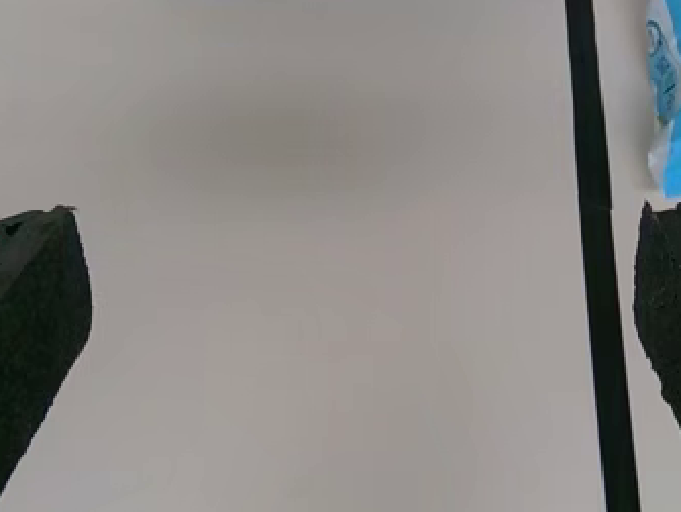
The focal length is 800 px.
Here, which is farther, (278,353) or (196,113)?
(196,113)

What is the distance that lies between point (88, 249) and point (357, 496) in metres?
0.207

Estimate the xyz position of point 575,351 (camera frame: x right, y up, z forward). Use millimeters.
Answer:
(129, -52, 434)

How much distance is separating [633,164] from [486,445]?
0.189 meters

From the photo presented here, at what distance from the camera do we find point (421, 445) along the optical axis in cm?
42.5

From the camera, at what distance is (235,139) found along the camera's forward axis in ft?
1.622

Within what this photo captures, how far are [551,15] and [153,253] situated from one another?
0.293m

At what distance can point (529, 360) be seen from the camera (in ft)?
1.428

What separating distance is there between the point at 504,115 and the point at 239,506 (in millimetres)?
268

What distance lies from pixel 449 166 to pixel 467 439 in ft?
0.520

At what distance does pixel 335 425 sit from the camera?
0.433 m

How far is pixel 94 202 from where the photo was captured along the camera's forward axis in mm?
487

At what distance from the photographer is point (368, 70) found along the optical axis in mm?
504

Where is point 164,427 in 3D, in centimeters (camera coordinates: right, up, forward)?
(-9.1, -8.8, 44.0)

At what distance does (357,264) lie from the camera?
46.2 cm

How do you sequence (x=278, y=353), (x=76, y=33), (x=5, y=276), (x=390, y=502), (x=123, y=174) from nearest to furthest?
1. (x=5, y=276)
2. (x=390, y=502)
3. (x=278, y=353)
4. (x=123, y=174)
5. (x=76, y=33)

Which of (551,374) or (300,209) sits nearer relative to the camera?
(551,374)

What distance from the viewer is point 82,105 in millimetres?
511

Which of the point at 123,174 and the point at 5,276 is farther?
the point at 123,174

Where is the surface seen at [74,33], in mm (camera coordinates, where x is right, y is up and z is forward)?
(-174, 146, 530)

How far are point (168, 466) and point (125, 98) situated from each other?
22.5 cm

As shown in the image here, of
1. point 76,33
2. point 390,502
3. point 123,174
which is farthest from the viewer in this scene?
point 76,33

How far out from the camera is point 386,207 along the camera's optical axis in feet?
1.548
